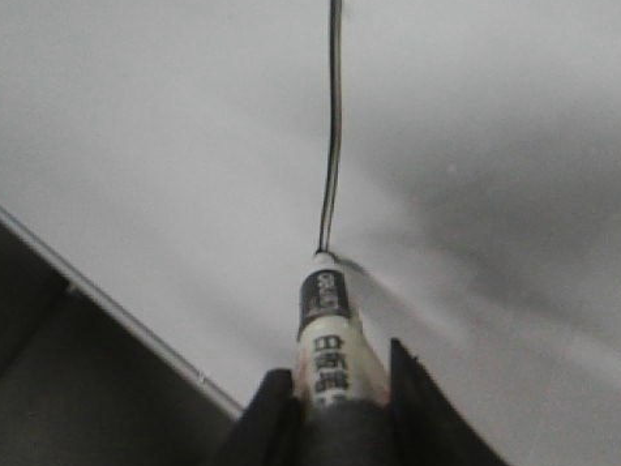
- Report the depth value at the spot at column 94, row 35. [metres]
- The depth is 0.22 m.
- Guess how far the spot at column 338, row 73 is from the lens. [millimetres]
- Somewhere near 155 mm.
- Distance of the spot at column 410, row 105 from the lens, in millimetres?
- Roughly 143 mm from the viewpoint.
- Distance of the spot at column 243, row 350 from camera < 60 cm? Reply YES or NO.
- YES
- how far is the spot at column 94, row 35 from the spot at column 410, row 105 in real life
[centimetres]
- Estimated: 13 cm.
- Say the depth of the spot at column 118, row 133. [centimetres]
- 25 cm.
